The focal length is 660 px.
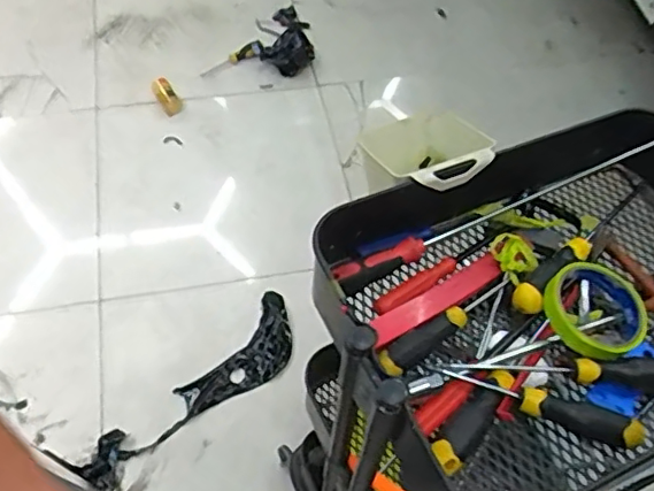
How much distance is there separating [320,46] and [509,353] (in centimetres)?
157.7

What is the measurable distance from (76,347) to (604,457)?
1.08m

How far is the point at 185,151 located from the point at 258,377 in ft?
2.19

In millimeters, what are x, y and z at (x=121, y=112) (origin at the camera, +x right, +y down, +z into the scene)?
(-573, -371, 1840)

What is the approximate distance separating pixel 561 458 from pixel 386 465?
29.0 cm

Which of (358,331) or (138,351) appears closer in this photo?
(358,331)

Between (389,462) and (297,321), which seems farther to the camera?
(297,321)

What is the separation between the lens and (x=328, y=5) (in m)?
2.14

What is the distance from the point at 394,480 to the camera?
80.8cm

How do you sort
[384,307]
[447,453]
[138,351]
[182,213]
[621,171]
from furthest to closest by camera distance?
[182,213] > [138,351] > [621,171] > [384,307] > [447,453]

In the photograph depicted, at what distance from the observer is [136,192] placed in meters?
1.62

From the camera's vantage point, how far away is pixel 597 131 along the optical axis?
651 millimetres

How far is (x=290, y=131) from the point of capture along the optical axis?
178.3 cm

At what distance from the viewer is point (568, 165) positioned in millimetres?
675

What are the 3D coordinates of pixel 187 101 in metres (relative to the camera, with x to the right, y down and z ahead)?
(-0.388, -0.400, 1.844)

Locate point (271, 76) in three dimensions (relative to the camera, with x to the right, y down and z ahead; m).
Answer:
(-0.159, -0.484, 1.902)

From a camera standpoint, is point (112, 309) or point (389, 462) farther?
point (112, 309)

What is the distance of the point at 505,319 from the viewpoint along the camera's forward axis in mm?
649

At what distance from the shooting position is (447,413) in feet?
1.85

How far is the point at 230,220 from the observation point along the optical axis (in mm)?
1805

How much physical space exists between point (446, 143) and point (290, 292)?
0.78 metres

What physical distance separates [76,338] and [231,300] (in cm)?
32.5

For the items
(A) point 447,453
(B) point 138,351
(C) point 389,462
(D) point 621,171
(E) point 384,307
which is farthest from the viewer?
(B) point 138,351
